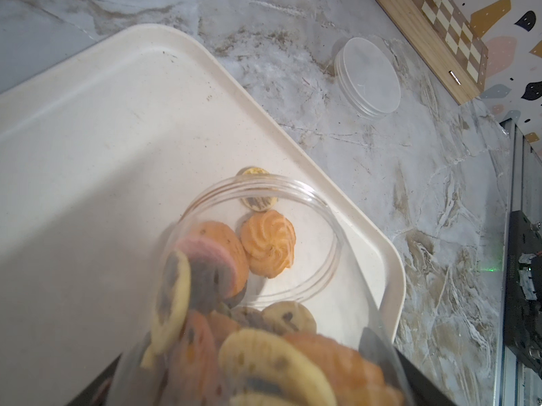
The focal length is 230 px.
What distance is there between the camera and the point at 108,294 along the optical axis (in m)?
0.108

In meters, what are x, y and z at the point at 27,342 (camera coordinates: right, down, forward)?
(-0.104, 0.056, 0.091)

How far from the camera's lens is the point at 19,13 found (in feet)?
0.402

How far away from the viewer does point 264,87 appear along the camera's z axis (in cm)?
19.3

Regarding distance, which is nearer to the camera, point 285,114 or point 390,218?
point 285,114

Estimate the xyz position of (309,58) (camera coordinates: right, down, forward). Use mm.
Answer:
(37, -132, 229)

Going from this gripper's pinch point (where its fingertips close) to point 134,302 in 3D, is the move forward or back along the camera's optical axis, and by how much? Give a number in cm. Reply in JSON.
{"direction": "forward", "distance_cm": 1.8}

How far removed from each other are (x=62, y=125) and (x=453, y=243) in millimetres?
365

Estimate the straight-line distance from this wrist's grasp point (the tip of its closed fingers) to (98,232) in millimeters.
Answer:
95

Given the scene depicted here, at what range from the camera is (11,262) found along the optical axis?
95 mm

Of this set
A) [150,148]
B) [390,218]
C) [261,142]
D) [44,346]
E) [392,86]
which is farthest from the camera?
[392,86]

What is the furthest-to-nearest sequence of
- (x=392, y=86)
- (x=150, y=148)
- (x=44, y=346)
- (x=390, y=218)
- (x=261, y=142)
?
(x=392, y=86) > (x=390, y=218) > (x=261, y=142) > (x=150, y=148) > (x=44, y=346)

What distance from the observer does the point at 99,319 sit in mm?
104

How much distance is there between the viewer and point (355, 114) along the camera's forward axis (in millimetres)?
243

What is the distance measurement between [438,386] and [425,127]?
27.0 centimetres

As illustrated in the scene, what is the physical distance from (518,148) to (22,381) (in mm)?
687

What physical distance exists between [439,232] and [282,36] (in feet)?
0.841

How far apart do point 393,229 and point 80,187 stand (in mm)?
248

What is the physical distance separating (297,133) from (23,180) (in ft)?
0.572

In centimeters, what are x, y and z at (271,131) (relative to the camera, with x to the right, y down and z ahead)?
(0.0, -5.1, 17.5)

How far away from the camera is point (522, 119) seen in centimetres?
45.5

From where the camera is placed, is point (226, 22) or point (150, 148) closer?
point (150, 148)

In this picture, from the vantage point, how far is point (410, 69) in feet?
1.058

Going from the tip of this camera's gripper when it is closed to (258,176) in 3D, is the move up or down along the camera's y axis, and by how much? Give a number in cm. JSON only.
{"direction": "up", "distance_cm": 7.1}

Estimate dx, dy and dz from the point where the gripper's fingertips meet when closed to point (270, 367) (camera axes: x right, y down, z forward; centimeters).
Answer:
(0.3, -2.0, -4.4)

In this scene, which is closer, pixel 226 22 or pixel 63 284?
pixel 63 284

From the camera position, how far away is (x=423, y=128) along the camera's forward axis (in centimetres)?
30.2
